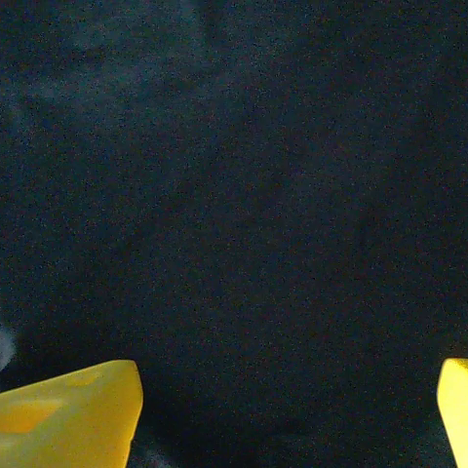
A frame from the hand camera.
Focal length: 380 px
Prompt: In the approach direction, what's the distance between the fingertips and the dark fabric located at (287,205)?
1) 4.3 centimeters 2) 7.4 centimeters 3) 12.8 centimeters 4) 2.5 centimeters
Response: 3

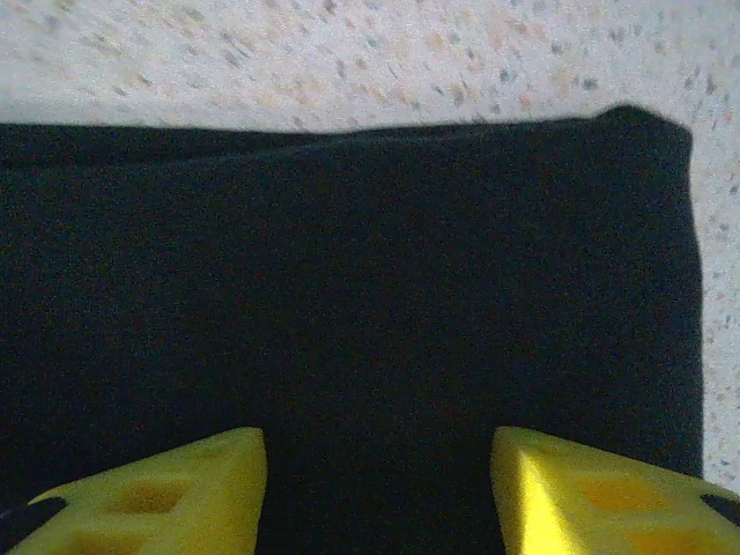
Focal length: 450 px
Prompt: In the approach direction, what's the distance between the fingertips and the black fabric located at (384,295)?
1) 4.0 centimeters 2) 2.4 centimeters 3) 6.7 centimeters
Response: 2

